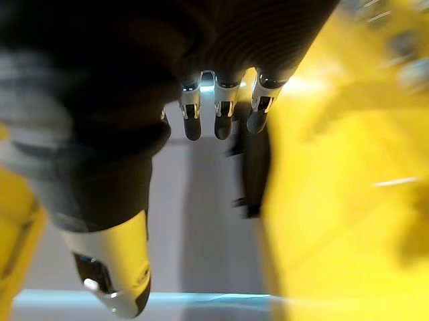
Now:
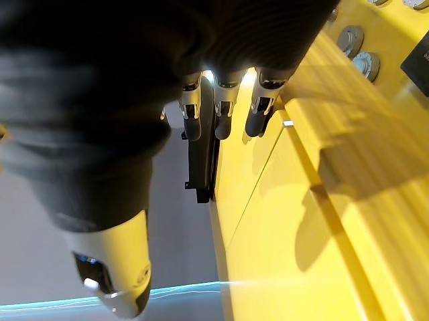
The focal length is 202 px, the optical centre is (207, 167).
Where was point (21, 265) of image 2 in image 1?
hidden
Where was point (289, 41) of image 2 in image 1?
on the gripper
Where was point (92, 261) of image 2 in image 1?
on the gripper
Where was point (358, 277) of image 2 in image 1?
out of view
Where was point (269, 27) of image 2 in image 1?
on the gripper
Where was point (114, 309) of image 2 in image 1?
on the gripper
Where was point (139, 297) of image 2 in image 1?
on the gripper
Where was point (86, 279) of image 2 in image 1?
on the gripper
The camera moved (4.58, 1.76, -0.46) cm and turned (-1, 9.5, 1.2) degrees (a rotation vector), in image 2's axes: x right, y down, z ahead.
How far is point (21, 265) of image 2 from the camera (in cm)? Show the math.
In image 1: hidden, so can't triangulate
Estimated depth: about 72.8 cm
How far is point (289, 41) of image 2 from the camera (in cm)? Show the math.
In image 1: it moves with the camera, so can't triangulate
Estimated depth: about 6.7 cm
